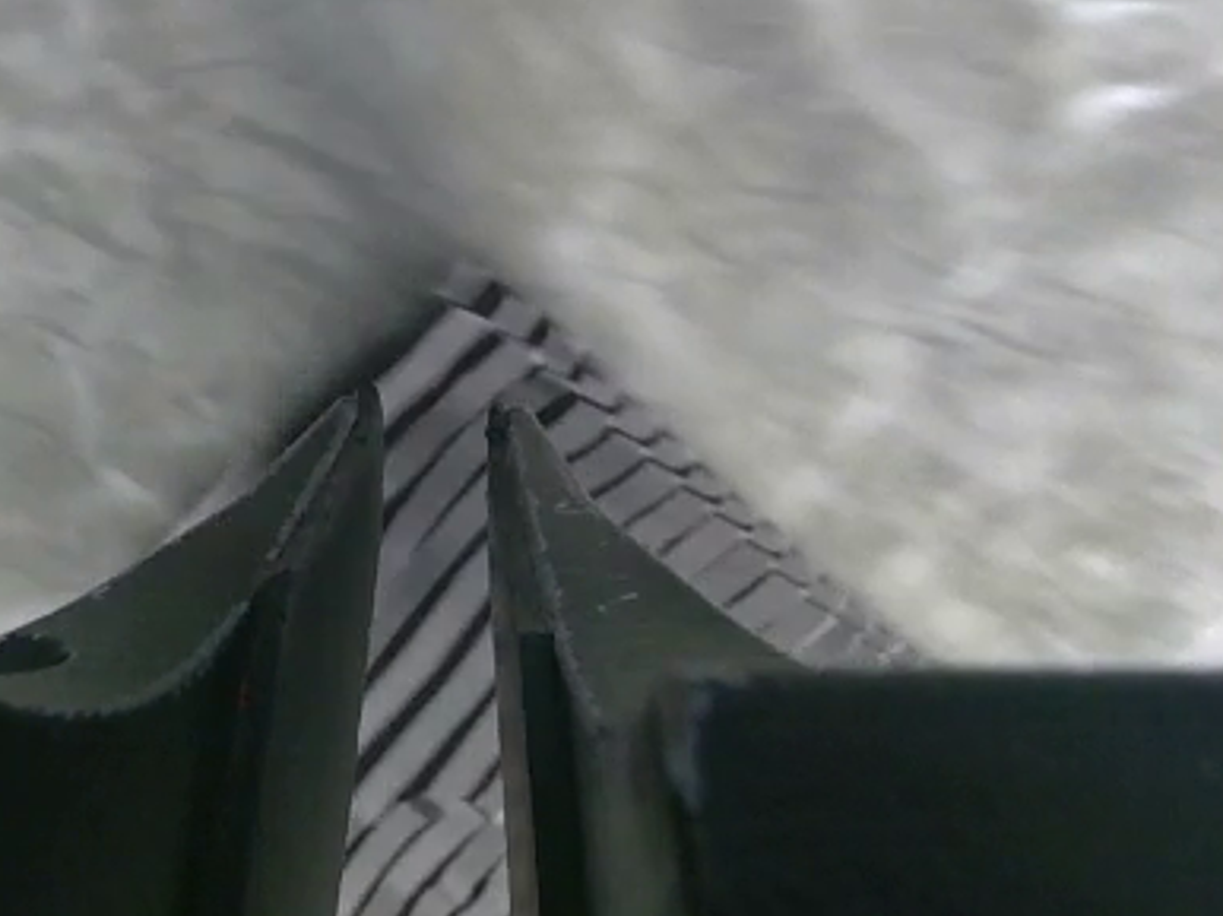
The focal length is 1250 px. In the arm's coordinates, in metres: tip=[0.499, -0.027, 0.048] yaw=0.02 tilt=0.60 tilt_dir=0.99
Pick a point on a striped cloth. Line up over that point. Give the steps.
Striped cloth: at (422, 591)
Where the gripper would land: (370, 338)
Offset right in the picture ≈ 0.007 m
Offset up in the picture ≈ -0.045 m
Picture right, in the arm's axes = (cos(yaw), sin(yaw)) = (cos(0.02), sin(0.02)) = (1.000, 0.020)
Picture up, in the arm's axes = (-sin(yaw), cos(yaw)) = (-0.020, 1.000)
Move = offset right × picture right + offset up × picture up = 0.007 × (1.000, 0.020) + (-0.045) × (-0.020, 1.000) = (0.008, -0.045) m
New position = tip + move = (0.499, -0.027) + (0.008, -0.045) = (0.507, -0.072) m
Length of the move = √(0.008² + (-0.045)²) = 0.046 m
Lined up already (within 0.02 m)? 0.046 ≥ 0.02, so no
